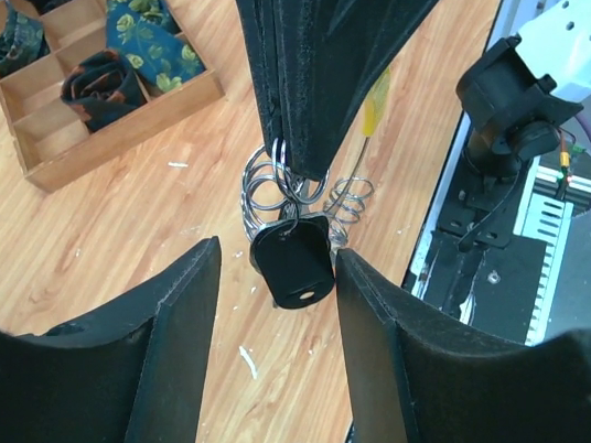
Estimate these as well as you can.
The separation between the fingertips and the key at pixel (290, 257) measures 2.6 centimetres.
